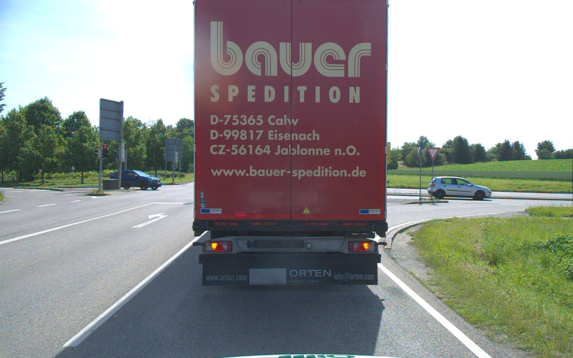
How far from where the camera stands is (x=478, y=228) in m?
15.7

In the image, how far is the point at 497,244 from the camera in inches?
483

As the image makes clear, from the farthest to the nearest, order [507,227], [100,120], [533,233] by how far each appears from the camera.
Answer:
1. [100,120]
2. [507,227]
3. [533,233]

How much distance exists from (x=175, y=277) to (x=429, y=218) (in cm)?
1364

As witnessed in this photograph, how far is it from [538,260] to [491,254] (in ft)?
5.23

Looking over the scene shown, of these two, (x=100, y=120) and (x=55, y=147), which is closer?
(x=100, y=120)

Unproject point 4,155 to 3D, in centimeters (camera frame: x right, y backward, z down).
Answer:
(-4371, -7338, -298)

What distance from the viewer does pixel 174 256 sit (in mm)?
8950

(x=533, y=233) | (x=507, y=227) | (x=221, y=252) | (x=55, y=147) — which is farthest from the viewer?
(x=55, y=147)

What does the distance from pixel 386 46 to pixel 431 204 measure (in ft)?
70.8

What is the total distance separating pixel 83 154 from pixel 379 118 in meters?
72.6

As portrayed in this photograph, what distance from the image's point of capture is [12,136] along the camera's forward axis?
7460cm

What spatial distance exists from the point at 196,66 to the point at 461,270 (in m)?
5.14

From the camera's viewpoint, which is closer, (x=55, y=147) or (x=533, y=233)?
(x=533, y=233)

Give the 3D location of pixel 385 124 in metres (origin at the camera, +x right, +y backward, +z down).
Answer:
(1.24, -6.32, -0.64)

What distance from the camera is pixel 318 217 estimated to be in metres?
6.32

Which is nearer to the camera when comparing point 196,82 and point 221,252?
point 196,82

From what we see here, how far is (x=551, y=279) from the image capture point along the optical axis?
771 cm

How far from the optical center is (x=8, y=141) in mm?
75423

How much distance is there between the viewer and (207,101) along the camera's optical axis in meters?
6.27

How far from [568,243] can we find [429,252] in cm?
333

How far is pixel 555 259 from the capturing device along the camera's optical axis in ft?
32.7

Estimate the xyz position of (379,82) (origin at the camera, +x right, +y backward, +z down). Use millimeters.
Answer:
(1150, -6287, -1168)
